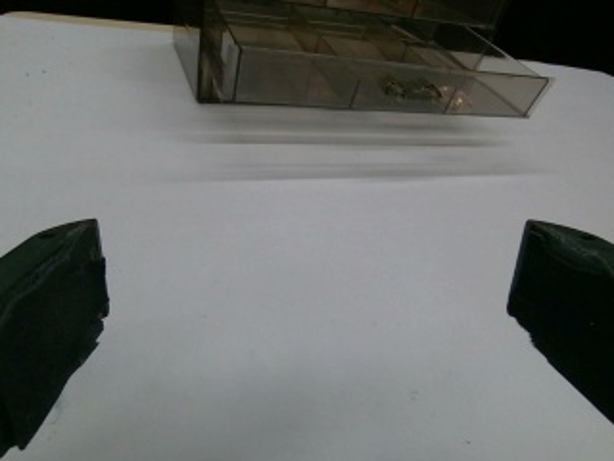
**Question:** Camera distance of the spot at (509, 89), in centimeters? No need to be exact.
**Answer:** 28 centimeters

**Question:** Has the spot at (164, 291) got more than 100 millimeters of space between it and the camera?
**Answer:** yes

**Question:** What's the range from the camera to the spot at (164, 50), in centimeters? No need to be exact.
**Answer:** 36 centimeters

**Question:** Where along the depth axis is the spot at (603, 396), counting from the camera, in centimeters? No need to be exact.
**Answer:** 7 centimeters

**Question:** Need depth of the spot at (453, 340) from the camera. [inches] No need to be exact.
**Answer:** 7 inches

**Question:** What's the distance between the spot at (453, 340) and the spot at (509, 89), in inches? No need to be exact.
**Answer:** 8 inches

